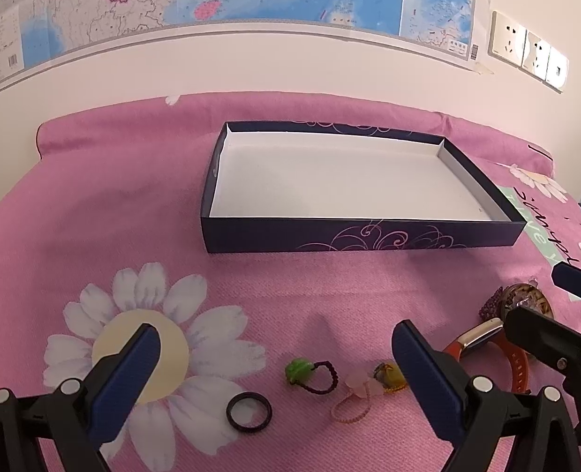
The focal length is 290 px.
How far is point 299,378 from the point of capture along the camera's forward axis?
132 mm

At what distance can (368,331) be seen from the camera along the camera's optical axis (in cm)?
16.4

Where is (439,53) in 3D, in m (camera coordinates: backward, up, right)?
(-0.347, 0.292, 0.241)

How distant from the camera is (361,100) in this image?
39.9cm

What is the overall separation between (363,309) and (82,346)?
180 millimetres

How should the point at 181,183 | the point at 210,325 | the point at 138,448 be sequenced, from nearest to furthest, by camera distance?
the point at 138,448, the point at 210,325, the point at 181,183

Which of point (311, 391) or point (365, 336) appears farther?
point (365, 336)

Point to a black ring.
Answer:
(248, 413)

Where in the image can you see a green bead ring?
(311, 373)

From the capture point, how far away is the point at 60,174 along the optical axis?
0.930ft

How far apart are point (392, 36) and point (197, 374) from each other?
18.49 inches

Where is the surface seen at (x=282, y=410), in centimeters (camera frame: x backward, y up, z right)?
(-12.5, -8.7, -0.3)

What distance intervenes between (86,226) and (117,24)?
0.324m

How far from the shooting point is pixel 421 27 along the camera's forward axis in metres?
0.321

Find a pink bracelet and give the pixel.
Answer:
(355,401)

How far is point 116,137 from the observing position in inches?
14.53

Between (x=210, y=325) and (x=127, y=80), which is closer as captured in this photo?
(x=210, y=325)

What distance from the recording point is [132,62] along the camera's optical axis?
1.082 feet

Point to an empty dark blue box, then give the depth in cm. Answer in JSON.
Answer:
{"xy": [361, 233], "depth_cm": 20.1}

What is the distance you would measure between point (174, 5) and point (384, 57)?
0.316 metres

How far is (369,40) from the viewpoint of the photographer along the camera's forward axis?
342 millimetres
